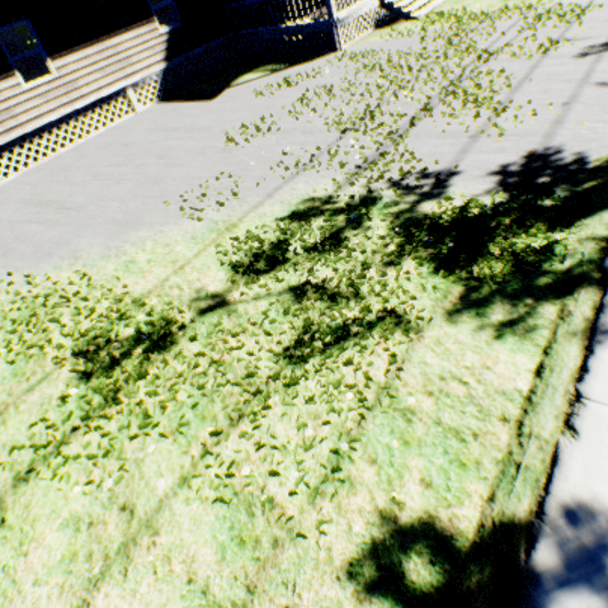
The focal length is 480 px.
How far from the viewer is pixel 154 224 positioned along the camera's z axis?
338 inches

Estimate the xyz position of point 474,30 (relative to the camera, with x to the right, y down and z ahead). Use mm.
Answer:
(4972, -7973, 13081)

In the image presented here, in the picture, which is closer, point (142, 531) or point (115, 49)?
point (142, 531)

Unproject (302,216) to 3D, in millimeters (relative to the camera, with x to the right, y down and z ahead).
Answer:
(-25, -1393, 7375)

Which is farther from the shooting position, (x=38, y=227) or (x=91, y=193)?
(x=91, y=193)

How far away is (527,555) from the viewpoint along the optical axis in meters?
3.34

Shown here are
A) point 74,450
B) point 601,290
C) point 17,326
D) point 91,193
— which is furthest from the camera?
point 91,193

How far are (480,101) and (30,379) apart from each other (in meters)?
8.83

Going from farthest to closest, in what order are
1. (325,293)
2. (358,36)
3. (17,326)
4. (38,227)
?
(358,36), (38,227), (17,326), (325,293)

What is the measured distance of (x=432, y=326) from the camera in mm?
5091

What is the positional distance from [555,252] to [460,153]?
3.08 m

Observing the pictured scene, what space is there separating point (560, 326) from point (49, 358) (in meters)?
5.96

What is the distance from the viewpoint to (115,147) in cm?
1296

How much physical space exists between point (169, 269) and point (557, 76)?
8388mm

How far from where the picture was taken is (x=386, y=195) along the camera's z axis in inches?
288

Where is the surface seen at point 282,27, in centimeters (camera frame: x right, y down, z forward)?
(-73, -958, 1551)

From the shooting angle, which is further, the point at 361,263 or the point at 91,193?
the point at 91,193

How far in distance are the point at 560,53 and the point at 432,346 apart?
9022mm

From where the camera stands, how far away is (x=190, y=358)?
5.67 meters

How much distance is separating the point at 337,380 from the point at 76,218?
7438 mm

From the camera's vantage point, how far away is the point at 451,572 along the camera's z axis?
347cm

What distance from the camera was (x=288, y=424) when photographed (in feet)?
15.3

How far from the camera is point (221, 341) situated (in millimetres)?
5749
